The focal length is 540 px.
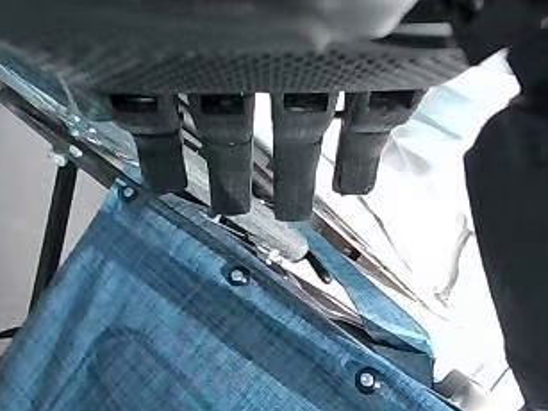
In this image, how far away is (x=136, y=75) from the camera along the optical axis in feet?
0.274

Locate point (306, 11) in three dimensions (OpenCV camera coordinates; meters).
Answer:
(0.004, -0.021, 0.063)

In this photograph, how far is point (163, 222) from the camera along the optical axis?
45.6cm

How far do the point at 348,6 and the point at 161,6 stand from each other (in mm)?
20

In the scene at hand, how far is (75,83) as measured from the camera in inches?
3.37

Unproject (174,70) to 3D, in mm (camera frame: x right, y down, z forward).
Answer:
(-14, -19, 82)

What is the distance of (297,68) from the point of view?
0.081 m

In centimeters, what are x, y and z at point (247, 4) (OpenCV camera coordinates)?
(-0.3, -2.1, 6.0)

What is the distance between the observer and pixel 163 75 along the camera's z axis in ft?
0.274

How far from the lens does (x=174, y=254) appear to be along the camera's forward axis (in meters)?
0.442

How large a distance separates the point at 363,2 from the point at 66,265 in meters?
0.449

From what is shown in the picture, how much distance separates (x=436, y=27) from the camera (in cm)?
7.5

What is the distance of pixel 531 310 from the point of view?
68 millimetres

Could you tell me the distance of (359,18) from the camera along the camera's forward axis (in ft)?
0.215
